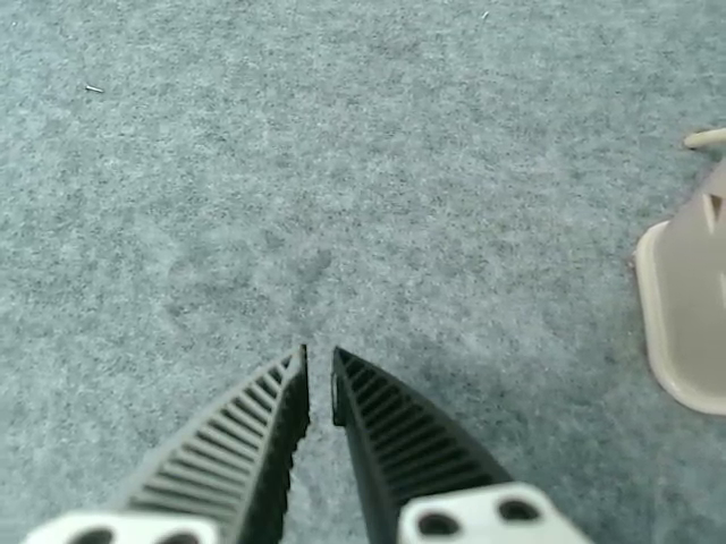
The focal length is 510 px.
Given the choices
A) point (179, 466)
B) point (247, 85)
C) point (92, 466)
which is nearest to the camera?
point (179, 466)

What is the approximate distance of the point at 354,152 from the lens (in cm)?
19.6

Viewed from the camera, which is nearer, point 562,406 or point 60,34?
point 562,406

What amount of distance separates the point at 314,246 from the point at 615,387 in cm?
10.4

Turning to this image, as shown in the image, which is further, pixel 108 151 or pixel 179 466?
pixel 108 151

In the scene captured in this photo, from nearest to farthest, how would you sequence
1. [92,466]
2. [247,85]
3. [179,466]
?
[179,466] → [92,466] → [247,85]

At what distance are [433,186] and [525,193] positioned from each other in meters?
0.033

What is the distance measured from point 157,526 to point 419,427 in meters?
0.047

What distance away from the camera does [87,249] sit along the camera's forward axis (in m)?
0.180

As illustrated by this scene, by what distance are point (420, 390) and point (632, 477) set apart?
0.063 metres

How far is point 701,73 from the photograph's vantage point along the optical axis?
0.206m

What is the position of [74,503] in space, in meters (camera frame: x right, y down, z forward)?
(-0.080, 0.069, 0.149)

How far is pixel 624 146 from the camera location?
0.630ft

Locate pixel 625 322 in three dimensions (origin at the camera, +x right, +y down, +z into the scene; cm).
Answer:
(8.6, 1.8, 16.4)

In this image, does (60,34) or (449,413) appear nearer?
(449,413)

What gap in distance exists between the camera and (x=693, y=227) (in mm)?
144

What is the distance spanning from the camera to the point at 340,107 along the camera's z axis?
205mm

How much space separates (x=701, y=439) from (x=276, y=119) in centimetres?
17.8

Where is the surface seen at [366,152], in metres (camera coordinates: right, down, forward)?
(0.006, -0.043, 0.195)

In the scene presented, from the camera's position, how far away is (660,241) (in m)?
0.163

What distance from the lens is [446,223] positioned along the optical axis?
18.1 centimetres

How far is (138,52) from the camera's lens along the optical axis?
220mm

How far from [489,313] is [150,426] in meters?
0.111
